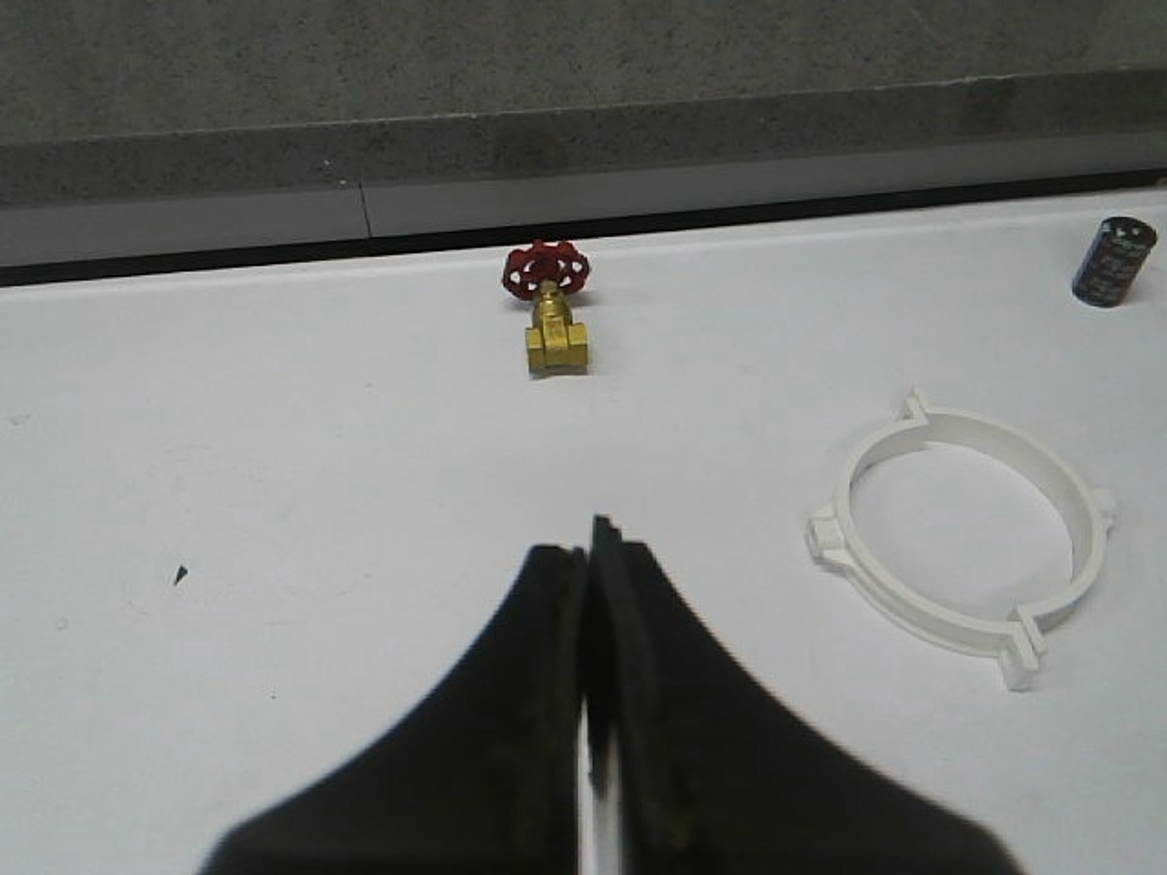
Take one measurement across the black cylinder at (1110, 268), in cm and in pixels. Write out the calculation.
Actual span: about 5.1 cm
Edge pixels: (1093, 303), (1135, 220)
Span in pixels = sqrt((1135 - 1093)^2 + (303 - 220)^2) = 93 px
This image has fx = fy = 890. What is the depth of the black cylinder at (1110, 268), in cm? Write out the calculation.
Depth = focal length * actual span / span in pixels = 890 * 5.1 / 93 = 48.8 cm
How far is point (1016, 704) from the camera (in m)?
0.368
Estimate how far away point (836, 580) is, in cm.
41.1
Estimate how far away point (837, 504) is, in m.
0.421
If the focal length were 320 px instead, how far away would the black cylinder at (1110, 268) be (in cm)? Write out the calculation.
Depth = focal length * actual span / span in pixels = 320 * 5.1 / 93 = 17.5 cm
